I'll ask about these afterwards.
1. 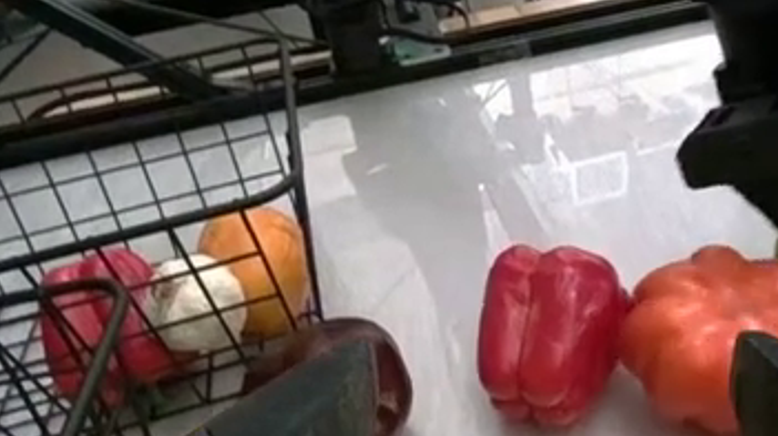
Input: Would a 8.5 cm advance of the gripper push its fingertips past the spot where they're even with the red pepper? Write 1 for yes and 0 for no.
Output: 0
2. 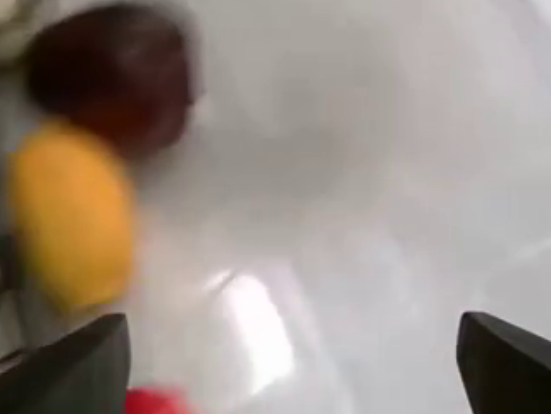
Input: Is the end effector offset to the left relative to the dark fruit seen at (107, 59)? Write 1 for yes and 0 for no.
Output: 0
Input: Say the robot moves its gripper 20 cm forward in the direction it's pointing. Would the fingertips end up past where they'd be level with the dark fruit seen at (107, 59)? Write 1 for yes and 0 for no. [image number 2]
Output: 1
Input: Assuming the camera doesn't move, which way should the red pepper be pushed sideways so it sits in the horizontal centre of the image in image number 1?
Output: Left
